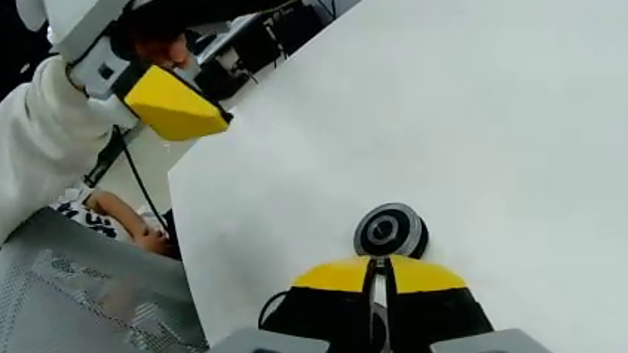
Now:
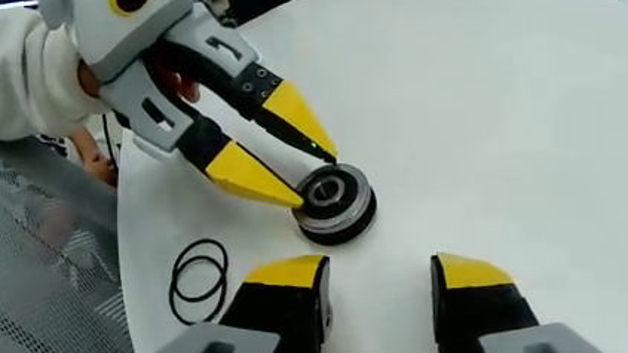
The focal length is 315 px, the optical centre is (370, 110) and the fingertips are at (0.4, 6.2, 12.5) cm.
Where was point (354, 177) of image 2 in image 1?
[404, 213]
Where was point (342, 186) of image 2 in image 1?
[395, 223]
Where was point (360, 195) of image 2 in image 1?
[412, 228]
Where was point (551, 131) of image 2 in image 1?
[568, 125]
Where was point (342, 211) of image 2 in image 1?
[399, 246]
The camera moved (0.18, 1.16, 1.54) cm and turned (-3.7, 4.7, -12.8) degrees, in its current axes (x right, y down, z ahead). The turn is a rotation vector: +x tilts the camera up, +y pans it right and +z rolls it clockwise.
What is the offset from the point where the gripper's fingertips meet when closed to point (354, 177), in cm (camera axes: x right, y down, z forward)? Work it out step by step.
Match in image 1: (404, 213)
Lens distortion: too large to triangulate
Depth ≈ 15.6 cm
Right of the camera = (x − centre x) × depth ÷ focal length = (354 − 370) × 15.6 ÷ 315 = -0.8 cm
Down from the camera = (y − centre y) × depth ÷ focal length = (177 − 110) × 15.6 ÷ 315 = 3.3 cm
From the fingertips = (right, down, depth) − fingertips = (-0.8, 3.3, 15.6) − (0.4, 6.2, 12.5) = (-1.2, -2.9, 3.1) cm
Between the fingers? no
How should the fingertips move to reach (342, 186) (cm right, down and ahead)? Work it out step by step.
Match in image 1: (395, 223)
Lens distortion: too large to triangulate
Depth ≈ 15.1 cm
Right of the camera = (x − centre x) × depth ÷ focal length = (342 − 370) × 15.1 ÷ 315 = -1.3 cm
Down from the camera = (y − centre y) × depth ÷ focal length = (186 − 110) × 15.1 ÷ 315 = 3.6 cm
From the fingertips = (right, down, depth) − fingertips = (-1.3, 3.6, 15.1) − (0.4, 6.2, 12.5) = (-1.7, -2.6, 2.6) cm
Between the fingers? no
